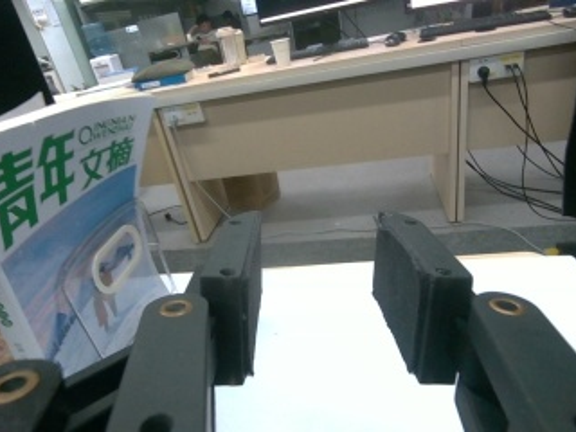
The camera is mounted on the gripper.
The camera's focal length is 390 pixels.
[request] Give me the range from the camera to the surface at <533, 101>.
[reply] Approximately 1376 mm.
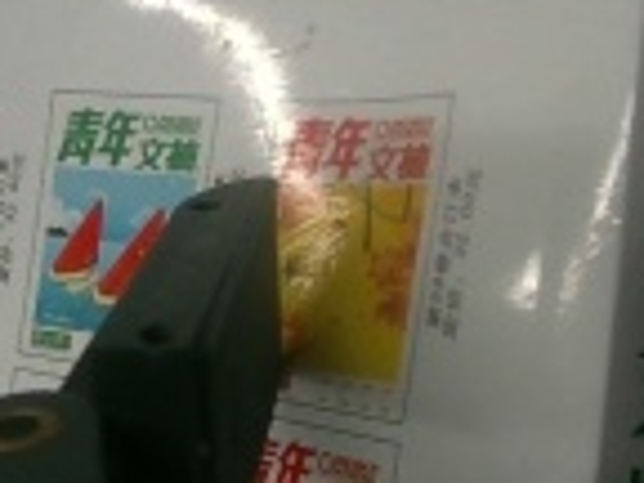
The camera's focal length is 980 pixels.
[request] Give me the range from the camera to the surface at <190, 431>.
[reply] Approximately 73 mm.
